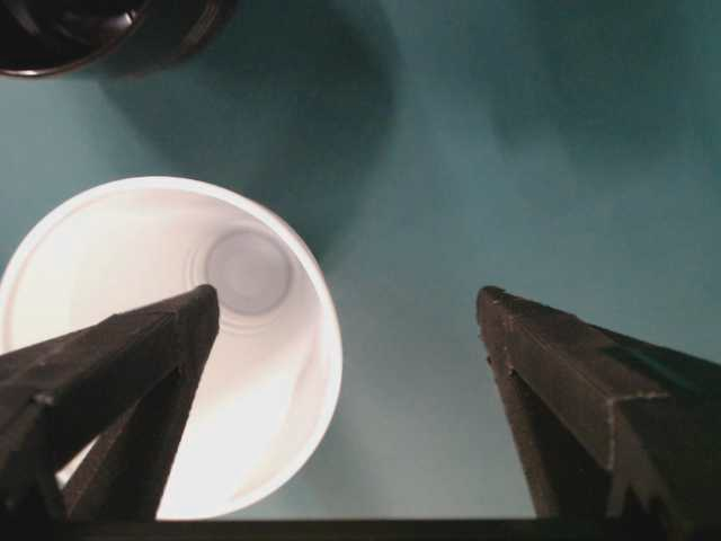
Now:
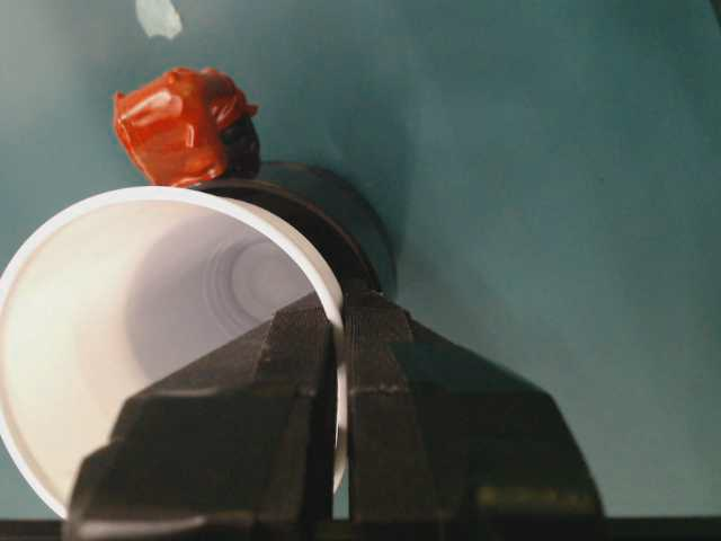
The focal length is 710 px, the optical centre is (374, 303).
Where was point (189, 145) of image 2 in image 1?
out of view
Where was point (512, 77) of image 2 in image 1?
out of view
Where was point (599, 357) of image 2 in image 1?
[492, 50]
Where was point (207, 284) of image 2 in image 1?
out of view
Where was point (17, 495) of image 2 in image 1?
out of view
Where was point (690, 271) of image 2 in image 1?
out of view
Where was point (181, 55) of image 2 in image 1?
out of view
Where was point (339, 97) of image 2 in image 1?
out of view
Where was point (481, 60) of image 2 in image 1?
out of view
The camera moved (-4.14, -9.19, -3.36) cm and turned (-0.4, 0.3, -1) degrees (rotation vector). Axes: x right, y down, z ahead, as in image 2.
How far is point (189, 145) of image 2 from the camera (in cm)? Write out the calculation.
Same point in image 1: out of view, so can't triangulate
Depth ≈ 15.3 cm
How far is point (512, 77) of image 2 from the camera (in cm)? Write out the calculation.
Same point in image 1: out of view, so can't triangulate
Depth ≈ 21.3 cm
